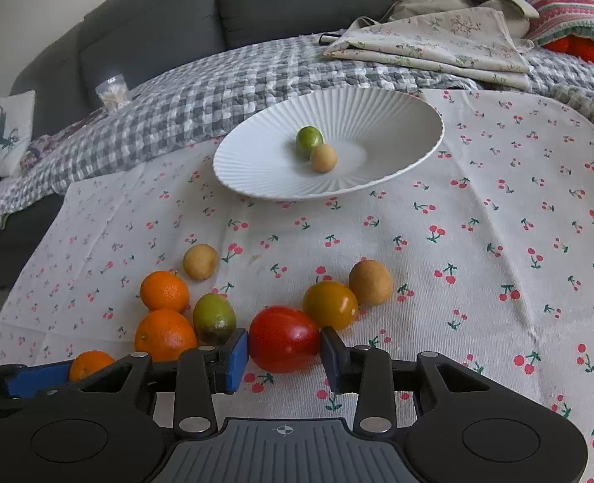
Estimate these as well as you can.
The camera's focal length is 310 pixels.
Query: Depth estimate for the surface at 519,213, please. (Unit: centimetres)
Result: 19.6
Query: Give me the direct distance from the surface at 519,213 to the surface at 251,173. (Unit: centimetres)
Result: 23.4
Query: Can you tell how far the surface at 462,264 is from the camera (centimetres)?
Result: 18.2
Query: Which of the surface at 79,367 or the surface at 403,220 is the shorter distance from the camera?
Result: surface at 79,367
